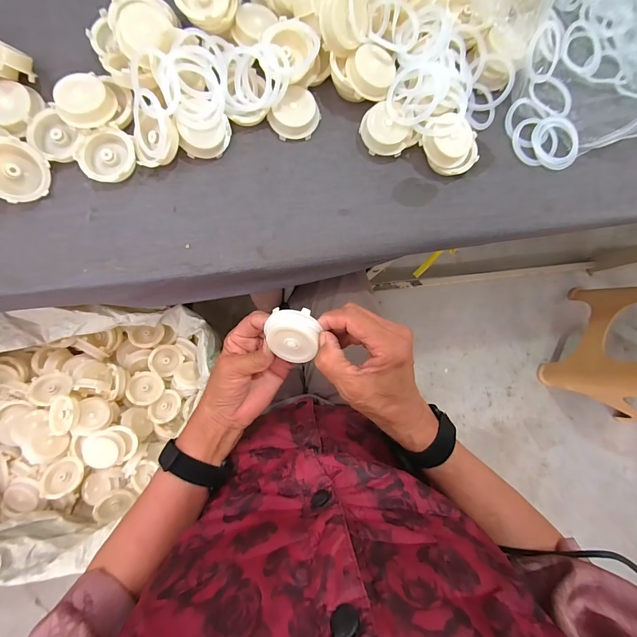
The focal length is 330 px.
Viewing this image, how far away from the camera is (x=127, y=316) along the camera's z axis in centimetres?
50.5

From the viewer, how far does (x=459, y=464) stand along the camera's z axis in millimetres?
307

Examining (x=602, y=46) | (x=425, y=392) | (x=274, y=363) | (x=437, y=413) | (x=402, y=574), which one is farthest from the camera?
(x=425, y=392)

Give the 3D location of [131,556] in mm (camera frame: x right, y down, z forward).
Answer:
(-168, 214, 298)

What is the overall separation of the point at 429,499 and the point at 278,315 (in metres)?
0.205

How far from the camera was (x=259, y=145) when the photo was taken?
378 millimetres

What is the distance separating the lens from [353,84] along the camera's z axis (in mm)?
362

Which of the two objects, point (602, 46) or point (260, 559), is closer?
point (260, 559)

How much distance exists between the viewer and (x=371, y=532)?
233 mm

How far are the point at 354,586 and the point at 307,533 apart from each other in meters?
0.047

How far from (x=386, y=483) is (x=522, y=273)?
1.077m

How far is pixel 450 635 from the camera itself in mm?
168

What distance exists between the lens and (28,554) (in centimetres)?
44.8

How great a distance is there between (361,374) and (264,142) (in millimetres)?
285

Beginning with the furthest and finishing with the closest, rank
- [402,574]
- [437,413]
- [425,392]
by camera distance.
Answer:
[425,392] > [437,413] > [402,574]

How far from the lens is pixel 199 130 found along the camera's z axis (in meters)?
0.347

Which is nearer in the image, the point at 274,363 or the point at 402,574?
the point at 402,574

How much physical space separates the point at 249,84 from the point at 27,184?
25.6 cm

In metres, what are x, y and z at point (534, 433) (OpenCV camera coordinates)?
(0.717, 0.383, 1.100)

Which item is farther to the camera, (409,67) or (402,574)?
(409,67)

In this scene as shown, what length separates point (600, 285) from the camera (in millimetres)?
1130

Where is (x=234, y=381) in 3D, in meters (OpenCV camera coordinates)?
(-0.083, 0.062, 0.328)

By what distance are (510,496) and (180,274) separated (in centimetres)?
40.2
